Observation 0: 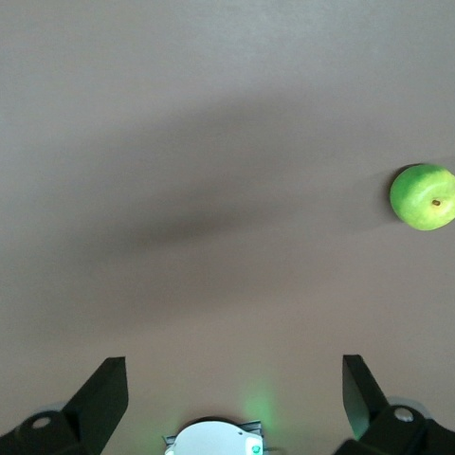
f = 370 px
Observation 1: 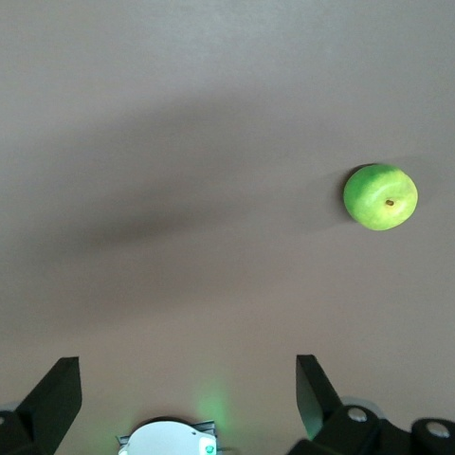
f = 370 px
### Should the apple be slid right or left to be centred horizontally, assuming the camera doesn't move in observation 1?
left

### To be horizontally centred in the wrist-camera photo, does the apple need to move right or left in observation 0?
left

